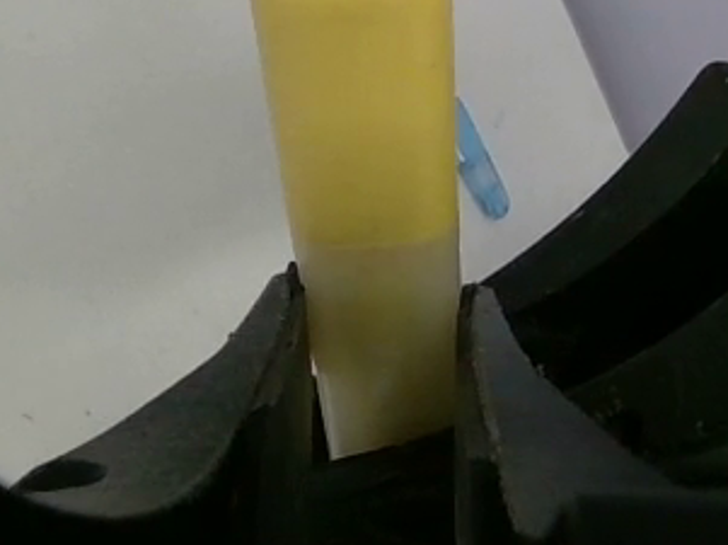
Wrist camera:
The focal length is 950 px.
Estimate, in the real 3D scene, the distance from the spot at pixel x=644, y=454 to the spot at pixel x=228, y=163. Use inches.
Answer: Estimated: 16.3 inches.
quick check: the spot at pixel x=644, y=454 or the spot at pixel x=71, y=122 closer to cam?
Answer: The spot at pixel x=644, y=454 is the nearer one.
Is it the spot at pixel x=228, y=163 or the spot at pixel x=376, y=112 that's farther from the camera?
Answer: It's the spot at pixel x=228, y=163.
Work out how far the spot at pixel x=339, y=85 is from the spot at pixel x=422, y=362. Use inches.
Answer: Somewhere around 1.9 inches.
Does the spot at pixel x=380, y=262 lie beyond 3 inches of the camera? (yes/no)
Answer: yes
